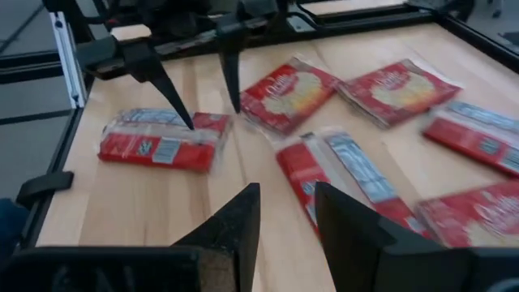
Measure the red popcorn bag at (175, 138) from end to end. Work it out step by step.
Real size ≈ 16.7 cm
Edge pixels: (104, 130), (222, 144)
Apparent size = sqrt((222 - 104)^2 + (144 - 130)^2) = 119 px
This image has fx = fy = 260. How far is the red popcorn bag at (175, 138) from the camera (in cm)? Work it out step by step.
Distance = focal length * real size / apparent size = 260 * 16.7 / 119 = 36.5 cm
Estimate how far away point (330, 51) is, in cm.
50.3
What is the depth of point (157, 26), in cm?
23.3
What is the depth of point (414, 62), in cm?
46.0
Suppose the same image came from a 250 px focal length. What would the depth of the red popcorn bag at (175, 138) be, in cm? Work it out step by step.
Distance = focal length * real size / apparent size = 250 * 16.7 / 119 = 35.1 cm
